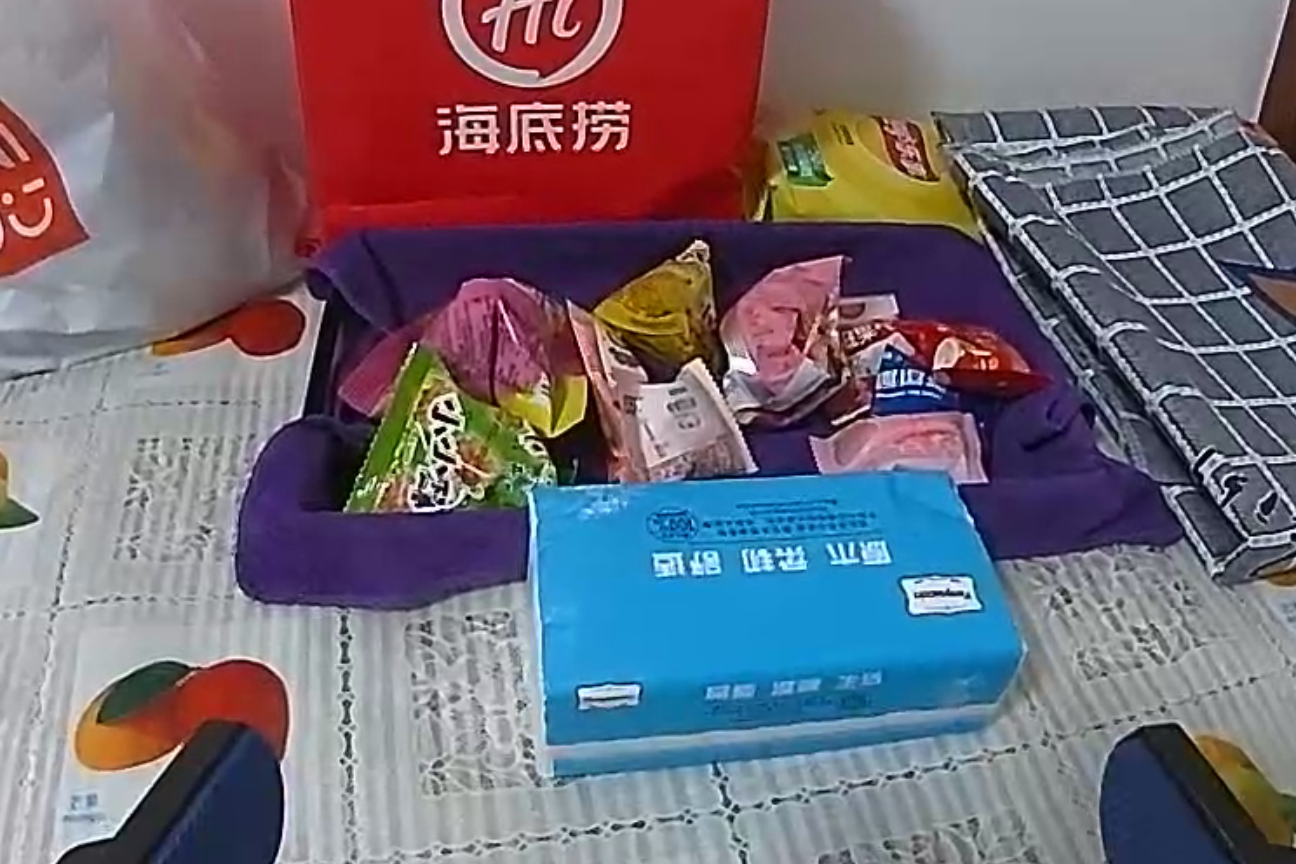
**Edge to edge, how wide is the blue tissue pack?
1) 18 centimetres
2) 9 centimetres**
2

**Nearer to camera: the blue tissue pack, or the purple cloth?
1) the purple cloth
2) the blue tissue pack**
2

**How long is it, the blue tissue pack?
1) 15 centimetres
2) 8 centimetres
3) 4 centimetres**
1

